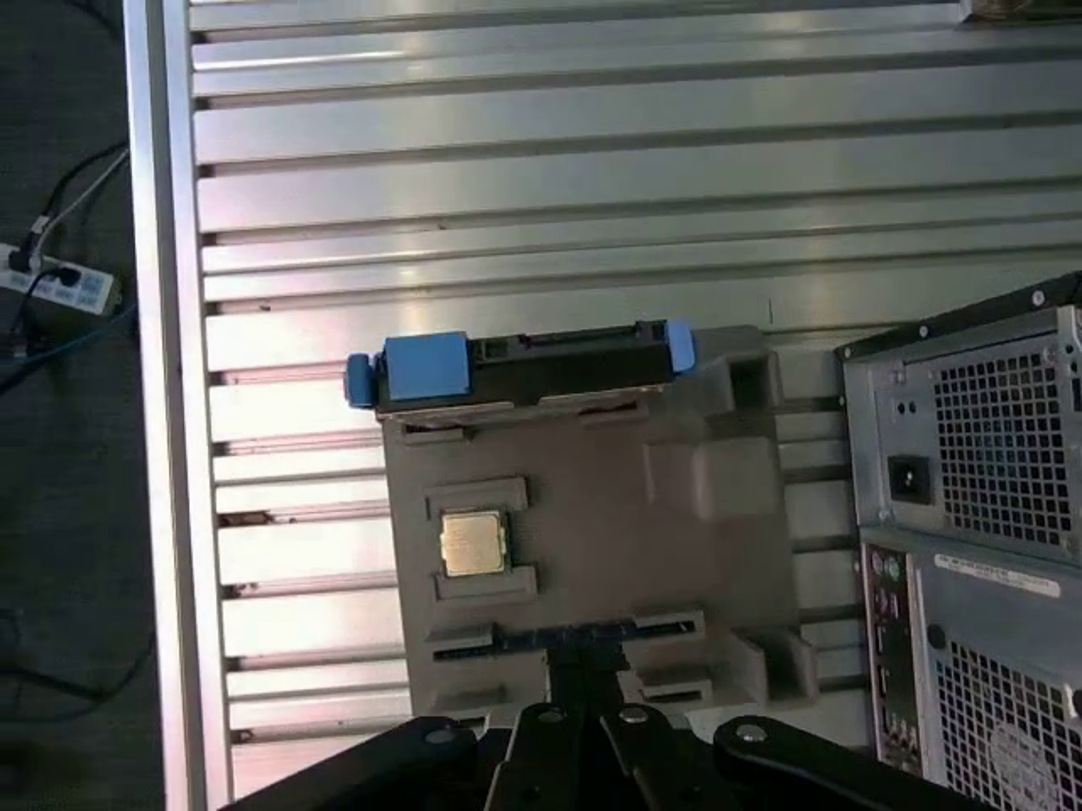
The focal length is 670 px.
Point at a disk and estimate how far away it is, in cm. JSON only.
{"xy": [526, 362], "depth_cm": 22.4}
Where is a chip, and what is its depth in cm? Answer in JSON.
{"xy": [475, 541], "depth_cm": 35.4}
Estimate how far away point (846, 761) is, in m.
0.105
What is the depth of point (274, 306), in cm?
38.4
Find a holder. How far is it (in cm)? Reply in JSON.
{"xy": [710, 509], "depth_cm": 23.4}
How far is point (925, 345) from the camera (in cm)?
30.9
